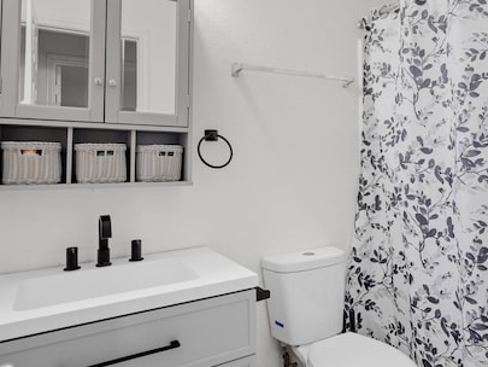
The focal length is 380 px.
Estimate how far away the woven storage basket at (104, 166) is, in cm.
134.0
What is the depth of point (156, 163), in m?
1.440
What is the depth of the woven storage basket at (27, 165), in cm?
122.7
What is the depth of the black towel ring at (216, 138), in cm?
163.6
